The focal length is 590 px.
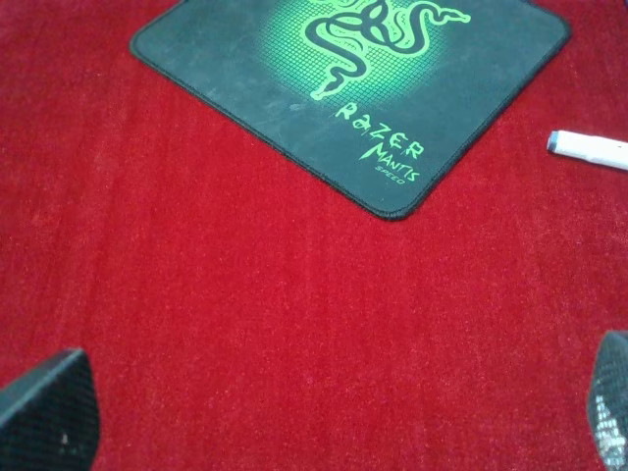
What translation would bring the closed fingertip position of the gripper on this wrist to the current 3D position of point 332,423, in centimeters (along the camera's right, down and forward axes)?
(0.4, 7.3, 21.1)

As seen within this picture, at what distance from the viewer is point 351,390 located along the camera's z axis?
13.54 inches

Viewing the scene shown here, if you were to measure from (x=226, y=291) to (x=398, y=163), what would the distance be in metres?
0.152

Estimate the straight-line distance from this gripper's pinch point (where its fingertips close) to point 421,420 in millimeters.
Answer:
230

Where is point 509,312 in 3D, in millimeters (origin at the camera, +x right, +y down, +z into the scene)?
(117, 45, 367)

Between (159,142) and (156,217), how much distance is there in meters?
0.064

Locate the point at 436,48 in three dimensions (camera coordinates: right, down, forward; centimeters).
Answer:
(9.3, -15.2, 47.7)

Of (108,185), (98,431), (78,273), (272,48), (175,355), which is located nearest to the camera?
(98,431)

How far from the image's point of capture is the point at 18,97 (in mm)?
457

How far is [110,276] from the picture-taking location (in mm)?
381

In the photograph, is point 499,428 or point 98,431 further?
point 499,428

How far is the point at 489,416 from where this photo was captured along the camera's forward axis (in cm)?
33.7

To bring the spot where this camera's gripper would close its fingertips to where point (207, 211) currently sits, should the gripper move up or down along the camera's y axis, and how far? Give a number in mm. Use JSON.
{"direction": "up", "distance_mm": 49}

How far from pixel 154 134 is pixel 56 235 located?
10.1cm

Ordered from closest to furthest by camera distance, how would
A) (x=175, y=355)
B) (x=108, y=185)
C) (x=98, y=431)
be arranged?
(x=98, y=431) → (x=175, y=355) → (x=108, y=185)

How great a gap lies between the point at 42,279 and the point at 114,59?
0.195 metres

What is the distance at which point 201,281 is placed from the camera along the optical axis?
379 millimetres

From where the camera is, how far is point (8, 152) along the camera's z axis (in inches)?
16.95

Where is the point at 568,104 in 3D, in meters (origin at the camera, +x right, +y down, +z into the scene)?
(0.187, -0.101, 0.450)

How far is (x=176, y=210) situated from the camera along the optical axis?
0.406 metres

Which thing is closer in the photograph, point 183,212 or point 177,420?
point 177,420

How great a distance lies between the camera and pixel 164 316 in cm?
36.7

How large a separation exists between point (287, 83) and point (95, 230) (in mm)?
180

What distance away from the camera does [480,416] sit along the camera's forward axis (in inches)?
13.24

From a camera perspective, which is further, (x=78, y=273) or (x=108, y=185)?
(x=108, y=185)

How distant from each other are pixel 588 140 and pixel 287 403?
271mm

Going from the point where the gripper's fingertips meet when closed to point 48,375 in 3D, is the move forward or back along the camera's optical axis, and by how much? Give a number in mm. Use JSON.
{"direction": "back", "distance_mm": 27}
